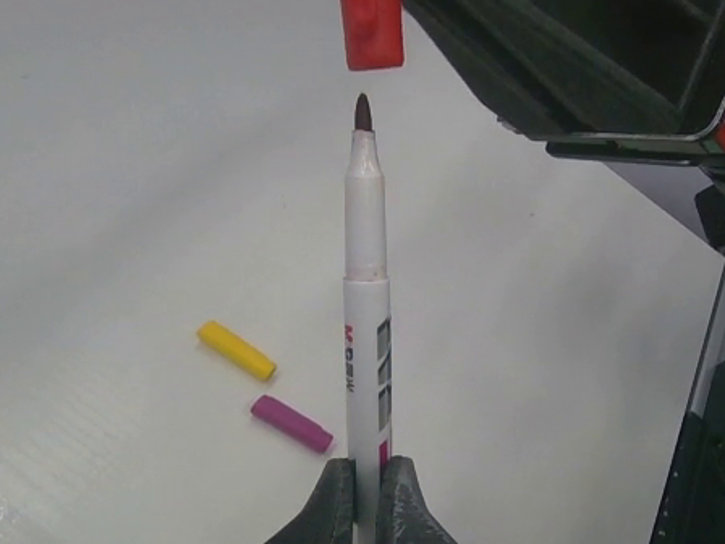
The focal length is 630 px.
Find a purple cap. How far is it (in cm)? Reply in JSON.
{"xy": [272, 410], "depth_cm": 30.5}
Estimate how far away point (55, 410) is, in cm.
27.2
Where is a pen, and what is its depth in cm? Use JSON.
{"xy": [364, 284], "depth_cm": 12.5}
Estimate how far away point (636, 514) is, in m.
0.379
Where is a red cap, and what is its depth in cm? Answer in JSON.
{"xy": [373, 0], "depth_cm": 11.0}
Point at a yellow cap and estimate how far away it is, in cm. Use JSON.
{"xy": [214, 335], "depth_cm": 31.4}
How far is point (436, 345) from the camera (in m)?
0.381
